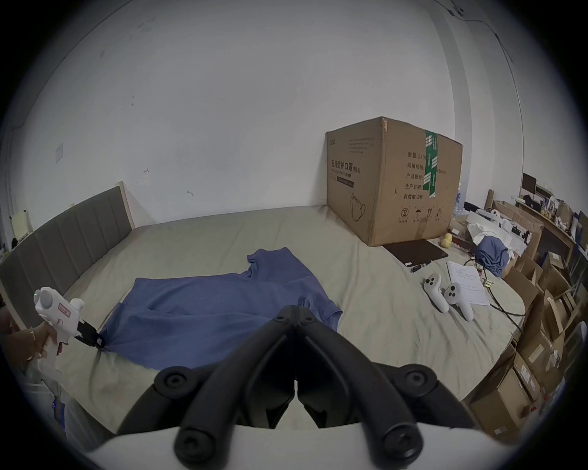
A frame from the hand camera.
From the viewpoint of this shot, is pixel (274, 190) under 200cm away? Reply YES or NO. YES
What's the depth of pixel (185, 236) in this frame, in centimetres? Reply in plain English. The camera is separated from pixel (185, 236) by 78.5cm.
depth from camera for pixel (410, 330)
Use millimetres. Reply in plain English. The camera is separated from pixel (410, 330) by 307mm.
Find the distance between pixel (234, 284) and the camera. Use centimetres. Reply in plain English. Pixel (234, 284) sits 47.7cm from the camera.
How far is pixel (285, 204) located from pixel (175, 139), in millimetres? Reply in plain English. The direct distance between pixel (285, 204) and pixel (175, 139) works out to 878mm.
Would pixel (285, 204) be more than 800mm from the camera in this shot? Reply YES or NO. YES
